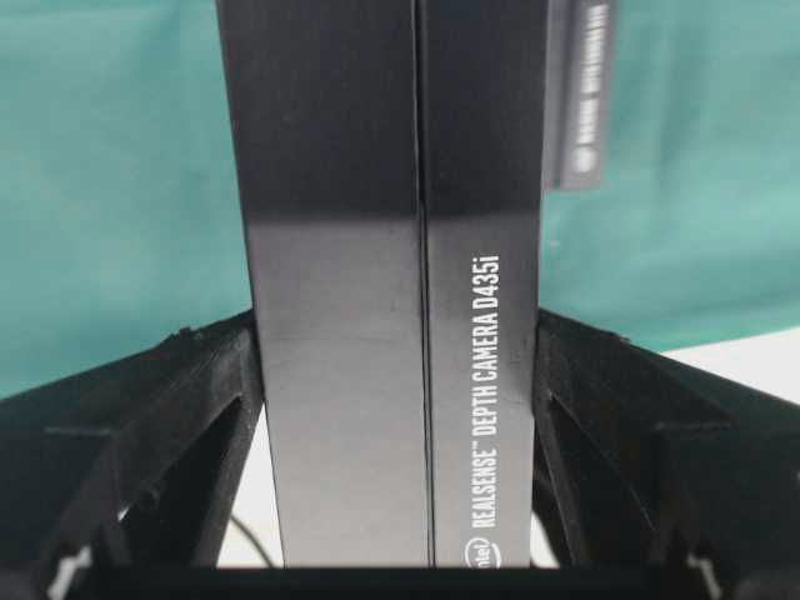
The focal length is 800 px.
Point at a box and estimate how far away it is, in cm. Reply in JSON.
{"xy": [376, 250], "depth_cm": 14.3}
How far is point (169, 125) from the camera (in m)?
0.416
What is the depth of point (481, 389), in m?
0.154
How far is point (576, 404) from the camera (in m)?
0.131
